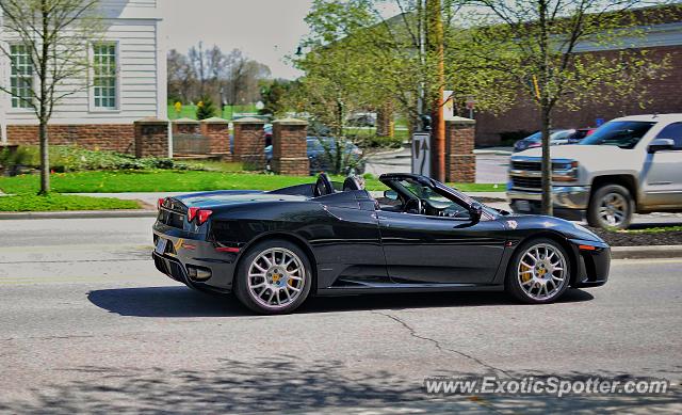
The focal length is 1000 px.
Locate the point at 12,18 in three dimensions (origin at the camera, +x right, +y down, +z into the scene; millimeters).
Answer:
(-6692, -3840, 20391)

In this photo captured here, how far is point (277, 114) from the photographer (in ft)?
107

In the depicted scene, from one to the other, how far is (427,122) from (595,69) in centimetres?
642

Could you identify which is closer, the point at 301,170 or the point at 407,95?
the point at 407,95

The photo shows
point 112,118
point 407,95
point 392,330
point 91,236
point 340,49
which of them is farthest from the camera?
point 112,118

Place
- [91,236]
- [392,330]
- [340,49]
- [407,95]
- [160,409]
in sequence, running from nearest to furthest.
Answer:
1. [160,409]
2. [392,330]
3. [91,236]
4. [407,95]
5. [340,49]

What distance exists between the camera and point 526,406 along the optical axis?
6426mm

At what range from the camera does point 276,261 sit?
9016 mm

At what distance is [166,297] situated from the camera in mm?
10055

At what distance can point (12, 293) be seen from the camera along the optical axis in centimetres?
1002

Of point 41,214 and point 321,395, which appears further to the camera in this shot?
point 41,214

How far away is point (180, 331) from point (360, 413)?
268 centimetres

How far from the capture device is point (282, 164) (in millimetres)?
29188

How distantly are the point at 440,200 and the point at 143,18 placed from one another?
24.1m

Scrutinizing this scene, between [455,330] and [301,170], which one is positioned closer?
[455,330]

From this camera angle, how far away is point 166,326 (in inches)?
338

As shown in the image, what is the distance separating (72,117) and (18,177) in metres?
7.20

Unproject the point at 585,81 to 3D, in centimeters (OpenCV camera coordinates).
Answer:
(360, -185, 1476)

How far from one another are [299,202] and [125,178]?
52.7ft

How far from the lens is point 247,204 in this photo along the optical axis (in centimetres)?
912

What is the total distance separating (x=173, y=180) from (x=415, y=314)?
15.7 meters

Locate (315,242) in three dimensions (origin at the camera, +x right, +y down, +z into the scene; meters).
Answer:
(-0.23, 0.32, 9.12)

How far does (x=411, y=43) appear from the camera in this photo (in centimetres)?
2070
